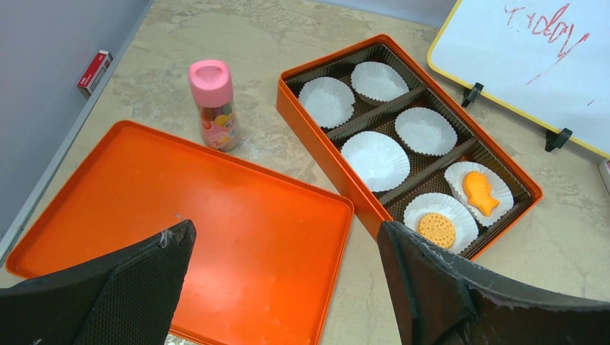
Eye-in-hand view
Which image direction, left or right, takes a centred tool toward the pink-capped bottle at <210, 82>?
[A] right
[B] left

B

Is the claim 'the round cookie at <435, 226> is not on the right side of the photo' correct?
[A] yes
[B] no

B

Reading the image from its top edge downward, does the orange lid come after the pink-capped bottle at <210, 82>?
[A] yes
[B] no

A

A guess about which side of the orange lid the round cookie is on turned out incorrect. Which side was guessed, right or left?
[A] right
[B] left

B

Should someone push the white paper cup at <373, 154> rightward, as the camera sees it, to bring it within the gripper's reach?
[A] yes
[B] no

B

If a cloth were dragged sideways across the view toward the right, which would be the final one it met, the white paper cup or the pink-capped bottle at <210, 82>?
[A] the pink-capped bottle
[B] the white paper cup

B

